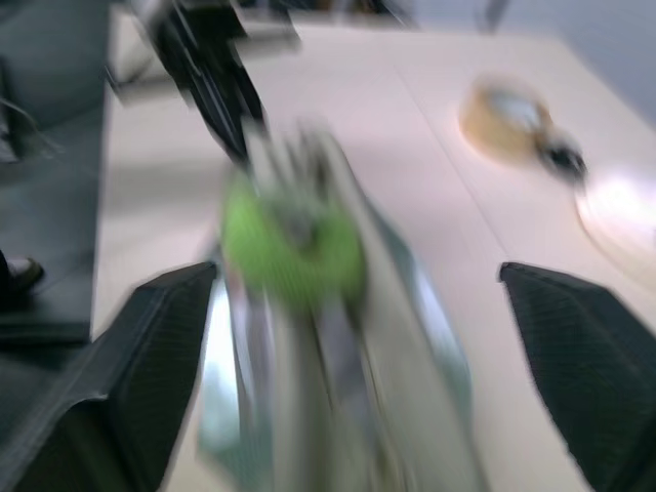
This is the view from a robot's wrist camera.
Question: What's the distance to the spot at pixel x=623, y=274 from the camera position (cm)? Roughly is fine. Tell me briefly.
Answer: Estimated at 42 cm.

Question: Quick one: the spot at pixel x=475, y=92 or the spot at pixel x=634, y=326, which is farther out from the camera? Answer in a sentence.
Answer: The spot at pixel x=475, y=92 is deeper.

Question: I want to know how far the spot at pixel x=563, y=346 is from the spot at pixel x=410, y=101. Use cm. Roughly is fine. Tell me briefly.
Answer: Approximately 53 cm.

Question: ok so the spot at pixel x=563, y=346 and the spot at pixel x=601, y=207, which one is further away from the camera in this shot
Answer in a sentence.
Answer: The spot at pixel x=601, y=207 lies farther out.

Question: Is the spot at pixel x=595, y=212 or the spot at pixel x=410, y=101 the nearer one? Answer in a sentence.
Answer: I'd say the spot at pixel x=595, y=212.

Question: What distance is there between the spot at pixel x=595, y=212 and the spot at pixel x=623, y=274 (cm)? Roughly is fine. Tell me briefly.
Answer: Approximately 7 cm.

